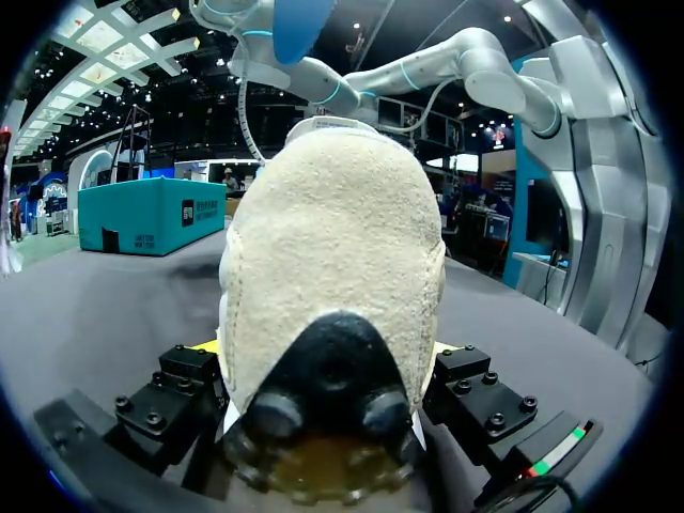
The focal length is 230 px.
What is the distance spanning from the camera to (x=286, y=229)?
0.06m

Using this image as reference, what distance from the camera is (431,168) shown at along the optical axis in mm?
2469

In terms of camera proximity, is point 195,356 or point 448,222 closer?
point 195,356

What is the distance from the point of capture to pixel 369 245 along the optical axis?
0.06 meters

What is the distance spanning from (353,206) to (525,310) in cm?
30.8

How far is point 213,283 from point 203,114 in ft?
19.99

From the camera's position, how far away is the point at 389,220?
0.07 m

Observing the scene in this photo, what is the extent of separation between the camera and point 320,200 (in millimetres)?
64

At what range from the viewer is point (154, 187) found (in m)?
0.28

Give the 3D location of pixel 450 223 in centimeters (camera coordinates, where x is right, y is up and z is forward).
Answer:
(151.7, 42.3, 267.9)

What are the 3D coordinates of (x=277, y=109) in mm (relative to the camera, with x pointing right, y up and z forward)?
(-1423, 3623, 4618)

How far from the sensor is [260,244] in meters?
0.06

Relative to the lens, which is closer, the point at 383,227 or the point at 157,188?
the point at 383,227

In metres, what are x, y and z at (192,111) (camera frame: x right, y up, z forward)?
(-3.559, 3.621, 3.965)

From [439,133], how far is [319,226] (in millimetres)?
2968

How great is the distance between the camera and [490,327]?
186 mm

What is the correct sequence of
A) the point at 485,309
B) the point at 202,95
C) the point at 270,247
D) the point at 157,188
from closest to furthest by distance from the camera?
the point at 270,247
the point at 485,309
the point at 157,188
the point at 202,95

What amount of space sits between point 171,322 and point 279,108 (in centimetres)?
593.8

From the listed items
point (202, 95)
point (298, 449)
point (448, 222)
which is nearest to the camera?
point (298, 449)

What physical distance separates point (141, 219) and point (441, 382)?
1.512 ft

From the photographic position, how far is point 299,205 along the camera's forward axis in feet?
0.21

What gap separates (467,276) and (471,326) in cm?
20.9

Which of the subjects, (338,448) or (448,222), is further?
(448,222)
